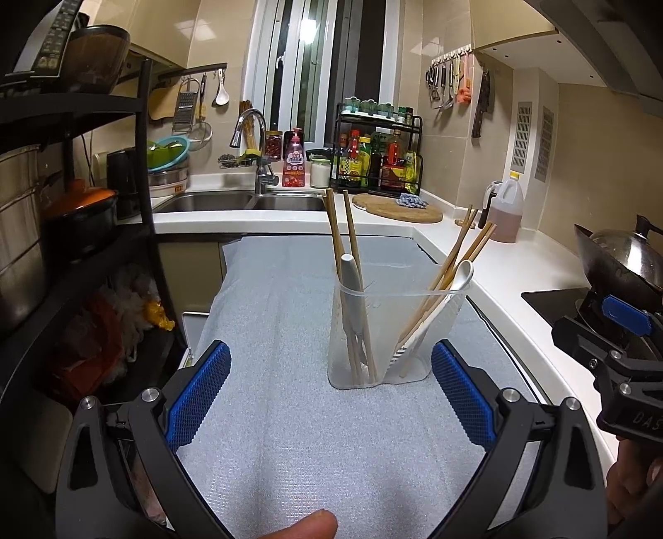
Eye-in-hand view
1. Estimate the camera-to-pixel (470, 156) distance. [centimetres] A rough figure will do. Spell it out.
Seventy-seven centimetres
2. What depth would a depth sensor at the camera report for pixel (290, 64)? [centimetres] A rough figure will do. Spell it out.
Ninety-nine centimetres
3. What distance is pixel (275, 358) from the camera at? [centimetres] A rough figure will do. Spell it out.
Thirty-three centimetres
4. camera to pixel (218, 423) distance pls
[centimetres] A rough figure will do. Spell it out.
Twenty-three centimetres
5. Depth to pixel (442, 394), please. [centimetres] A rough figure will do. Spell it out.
Twenty-nine centimetres
